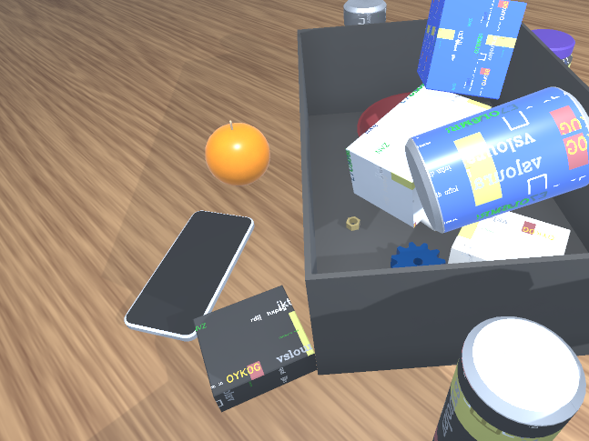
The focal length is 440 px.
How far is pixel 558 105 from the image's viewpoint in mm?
272

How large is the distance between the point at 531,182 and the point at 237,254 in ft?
0.873

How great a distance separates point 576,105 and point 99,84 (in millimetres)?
707

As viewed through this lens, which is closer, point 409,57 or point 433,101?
point 433,101

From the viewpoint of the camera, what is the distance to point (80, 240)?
479 millimetres

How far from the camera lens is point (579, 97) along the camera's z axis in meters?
0.388

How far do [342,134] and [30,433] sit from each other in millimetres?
439

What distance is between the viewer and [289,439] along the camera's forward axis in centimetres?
31.1

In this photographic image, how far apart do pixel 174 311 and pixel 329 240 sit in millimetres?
158

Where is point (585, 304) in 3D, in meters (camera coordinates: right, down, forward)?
(0.192, 0.055, 0.280)

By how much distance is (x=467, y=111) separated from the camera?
15.30 inches

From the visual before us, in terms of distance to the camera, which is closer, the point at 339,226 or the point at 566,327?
the point at 566,327

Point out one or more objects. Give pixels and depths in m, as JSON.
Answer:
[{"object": "phone", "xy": [190, 275], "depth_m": 0.417}, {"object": "box", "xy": [469, 44], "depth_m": 0.371}, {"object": "can", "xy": [502, 158], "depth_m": 0.274}]

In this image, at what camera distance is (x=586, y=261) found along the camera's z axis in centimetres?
24.9

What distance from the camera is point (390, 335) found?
0.303 meters

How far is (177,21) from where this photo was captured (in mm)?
925

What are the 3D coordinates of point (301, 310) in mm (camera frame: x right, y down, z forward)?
(7, 79, 386)
